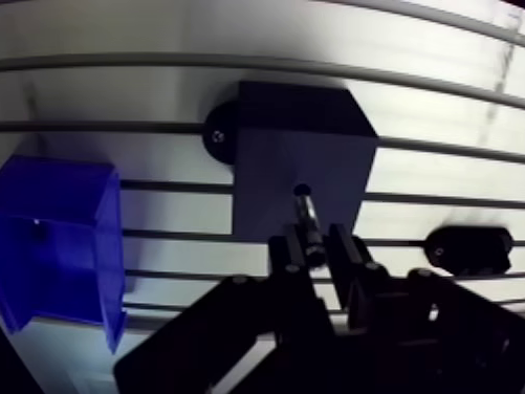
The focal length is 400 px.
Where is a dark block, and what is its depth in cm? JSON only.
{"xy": [307, 137], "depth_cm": 20.2}
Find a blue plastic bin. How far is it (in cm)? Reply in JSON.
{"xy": [41, 219], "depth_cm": 22.6}
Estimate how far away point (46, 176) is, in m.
0.27
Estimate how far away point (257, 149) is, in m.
0.20
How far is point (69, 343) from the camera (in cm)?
42.0
